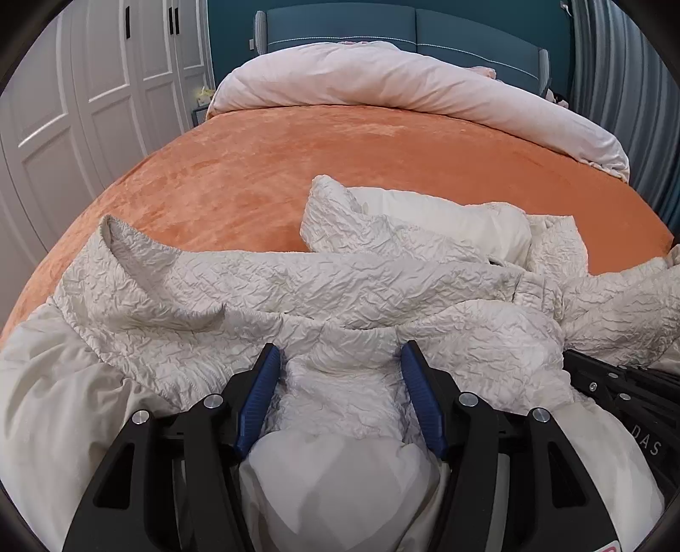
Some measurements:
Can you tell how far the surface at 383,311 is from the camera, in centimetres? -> 11.6 cm.
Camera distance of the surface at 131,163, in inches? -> 34.5 in.
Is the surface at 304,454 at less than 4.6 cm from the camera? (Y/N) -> N.
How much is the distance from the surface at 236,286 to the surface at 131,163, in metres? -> 1.384 m.
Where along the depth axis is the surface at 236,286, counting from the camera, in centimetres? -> 12.0 cm.
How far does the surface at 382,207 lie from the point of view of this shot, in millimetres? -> 170 mm.
